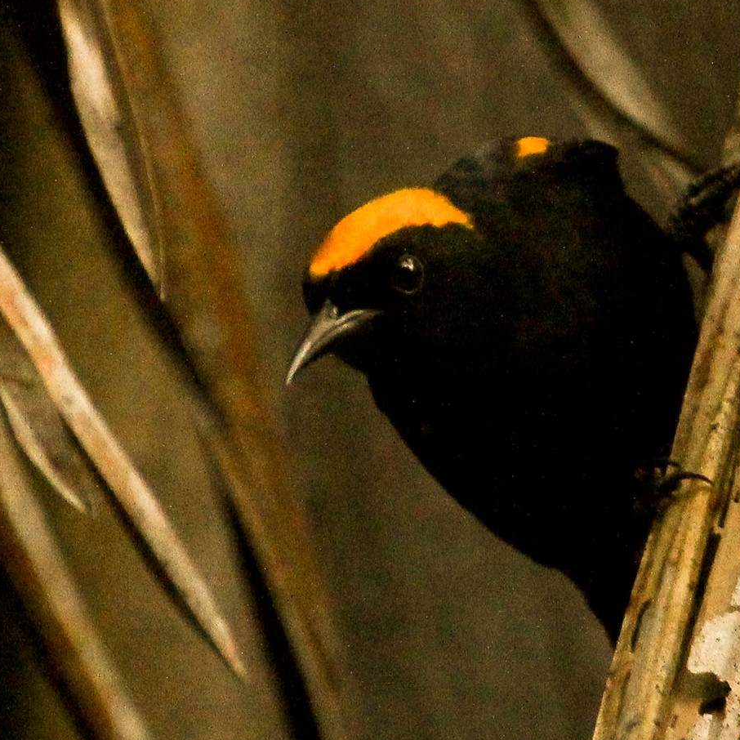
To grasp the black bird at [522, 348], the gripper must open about 0.059 m.
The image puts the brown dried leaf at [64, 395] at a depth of 0.364 m.
